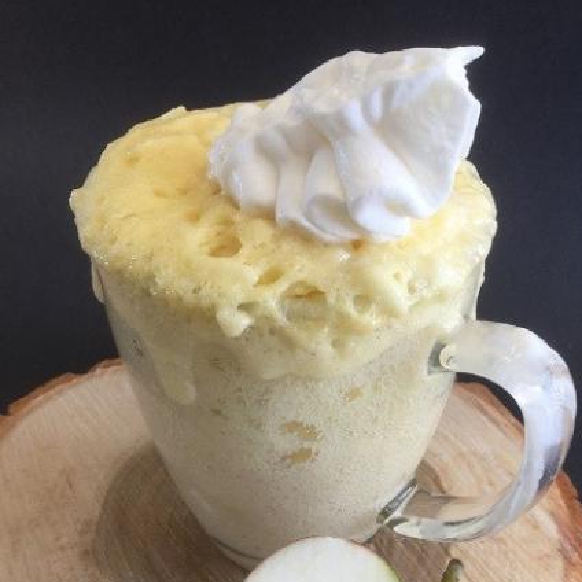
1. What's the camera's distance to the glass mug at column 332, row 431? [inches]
13.1in
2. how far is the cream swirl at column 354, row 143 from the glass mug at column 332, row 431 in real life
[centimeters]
6.5cm
